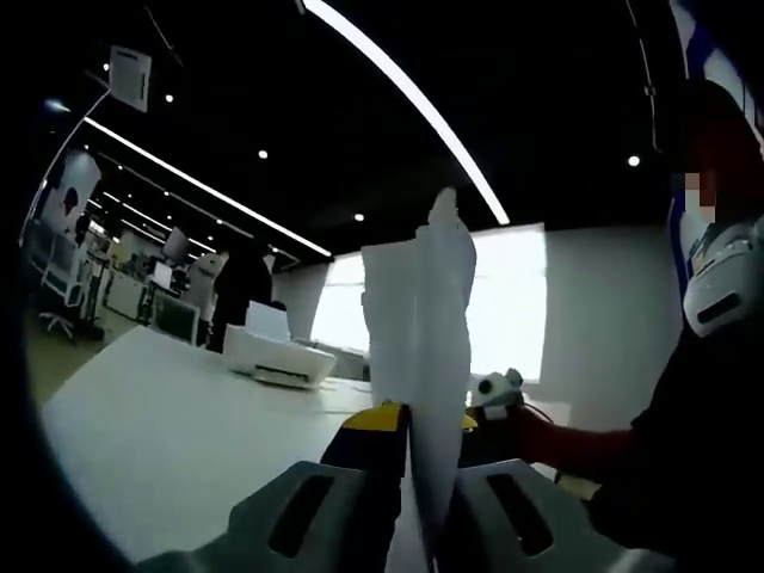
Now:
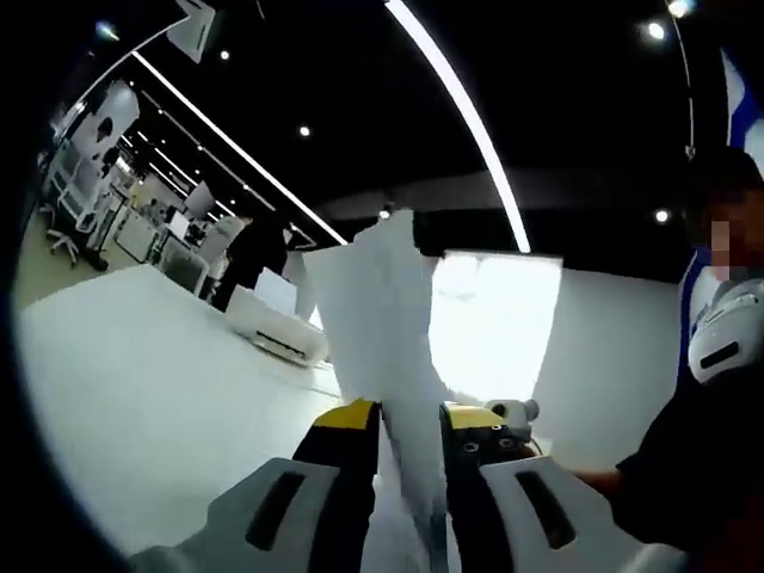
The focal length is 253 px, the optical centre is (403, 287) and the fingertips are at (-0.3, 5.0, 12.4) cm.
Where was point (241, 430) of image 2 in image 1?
[252, 468]
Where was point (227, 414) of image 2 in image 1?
[237, 457]
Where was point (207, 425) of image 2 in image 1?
[219, 471]
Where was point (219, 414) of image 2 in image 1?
[229, 458]
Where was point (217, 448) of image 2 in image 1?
[232, 489]
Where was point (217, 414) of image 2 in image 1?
[228, 459]
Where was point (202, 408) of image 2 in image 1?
[213, 456]
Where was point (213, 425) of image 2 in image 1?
[225, 470]
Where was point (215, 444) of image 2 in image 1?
[229, 487]
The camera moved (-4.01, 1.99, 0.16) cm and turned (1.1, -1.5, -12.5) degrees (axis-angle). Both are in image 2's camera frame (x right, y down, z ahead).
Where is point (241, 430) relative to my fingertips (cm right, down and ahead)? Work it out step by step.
Match in image 1: (252, 468)
Lens distortion: too large to triangulate
Estimated depth ≈ 21.3 cm
Right of the camera ≈ -18.8 cm
Down from the camera ≈ 16.6 cm
Offset = (right, down, depth) − fingertips = (-18.8, 16.6, 21.3) − (-0.3, 5.0, 12.4) = (-18.5, 11.6, 8.9) cm
Would closing now pinch that exact spot? no
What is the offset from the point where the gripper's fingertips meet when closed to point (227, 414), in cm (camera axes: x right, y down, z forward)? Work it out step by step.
Match in image 1: (237, 457)
Lens distortion: too large to triangulate
Estimated depth ≈ 22.4 cm
Right of the camera ≈ -21.7 cm
Down from the camera ≈ 15.6 cm
Offset = (right, down, depth) − fingertips = (-21.7, 15.6, 22.4) − (-0.3, 5.0, 12.4) = (-21.4, 10.6, 10.0) cm
Would closing now pinch that exact spot? no
